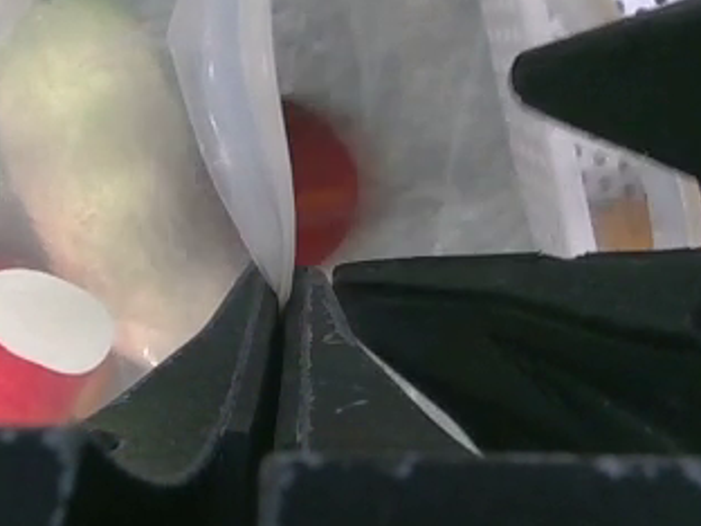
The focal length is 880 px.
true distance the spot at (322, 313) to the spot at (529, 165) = 255 mm.
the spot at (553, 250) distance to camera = 353 mm.
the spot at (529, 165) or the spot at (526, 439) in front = The spot at (526, 439).
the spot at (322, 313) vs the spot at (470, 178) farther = The spot at (470, 178).
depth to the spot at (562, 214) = 334 mm.
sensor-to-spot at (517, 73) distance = 199 mm.
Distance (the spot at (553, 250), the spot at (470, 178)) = 46 mm.
